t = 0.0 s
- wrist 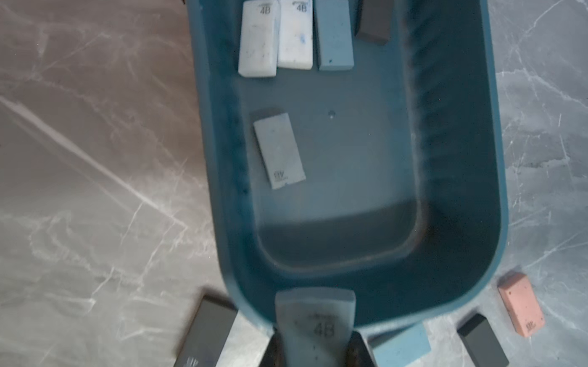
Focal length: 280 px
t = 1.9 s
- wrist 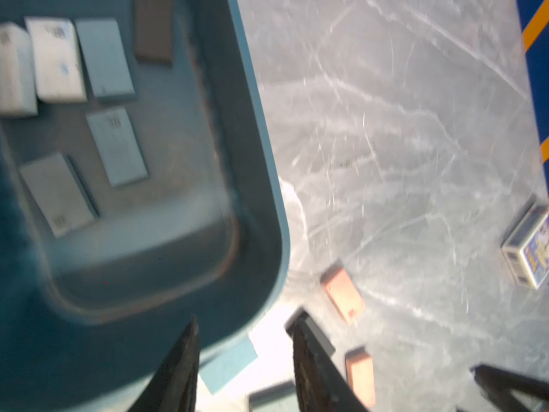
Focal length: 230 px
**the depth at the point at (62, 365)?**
110 millimeters.

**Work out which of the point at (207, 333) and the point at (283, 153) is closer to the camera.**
The point at (207, 333).

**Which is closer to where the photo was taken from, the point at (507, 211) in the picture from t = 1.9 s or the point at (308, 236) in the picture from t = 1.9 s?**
The point at (308, 236) in the picture from t = 1.9 s.

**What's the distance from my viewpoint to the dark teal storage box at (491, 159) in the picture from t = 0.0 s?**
159 millimeters.

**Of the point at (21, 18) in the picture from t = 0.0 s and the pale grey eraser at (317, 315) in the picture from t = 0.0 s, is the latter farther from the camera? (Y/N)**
N.

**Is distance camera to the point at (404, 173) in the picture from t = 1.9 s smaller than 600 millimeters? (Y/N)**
Y.

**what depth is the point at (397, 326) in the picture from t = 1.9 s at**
264 millimeters.

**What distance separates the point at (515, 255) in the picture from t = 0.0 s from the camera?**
232 millimeters.

